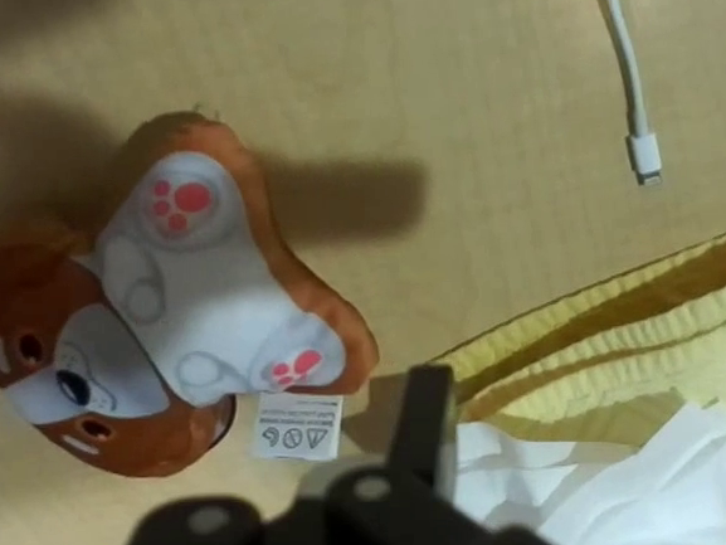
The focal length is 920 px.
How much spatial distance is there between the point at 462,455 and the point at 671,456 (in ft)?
0.27

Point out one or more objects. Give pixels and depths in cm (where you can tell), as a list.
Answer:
- toy dog [198, 278]: 31.2 cm
- charging cable [646, 156]
- white tissue [646, 500]: 35.4 cm

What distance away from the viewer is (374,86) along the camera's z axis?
0.33 m

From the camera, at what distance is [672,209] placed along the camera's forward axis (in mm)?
348

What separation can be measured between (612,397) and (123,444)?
0.596 ft

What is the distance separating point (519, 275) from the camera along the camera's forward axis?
0.37m

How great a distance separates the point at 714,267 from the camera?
356 mm

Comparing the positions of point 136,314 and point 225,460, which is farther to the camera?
point 225,460

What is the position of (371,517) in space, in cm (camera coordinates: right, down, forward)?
(0.1, 2.9, 11.0)

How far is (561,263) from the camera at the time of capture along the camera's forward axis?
14.32 inches

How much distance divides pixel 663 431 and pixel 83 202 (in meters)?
0.23

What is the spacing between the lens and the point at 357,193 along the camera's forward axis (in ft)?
1.16

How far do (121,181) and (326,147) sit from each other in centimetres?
7.1

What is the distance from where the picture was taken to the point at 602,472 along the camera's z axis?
13.85 inches

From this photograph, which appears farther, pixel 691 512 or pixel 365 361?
pixel 691 512

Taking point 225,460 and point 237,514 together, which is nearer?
point 237,514

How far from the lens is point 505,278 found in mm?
369

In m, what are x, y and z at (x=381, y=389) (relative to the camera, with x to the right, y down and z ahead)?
(0.009, 0.051, 0.403)
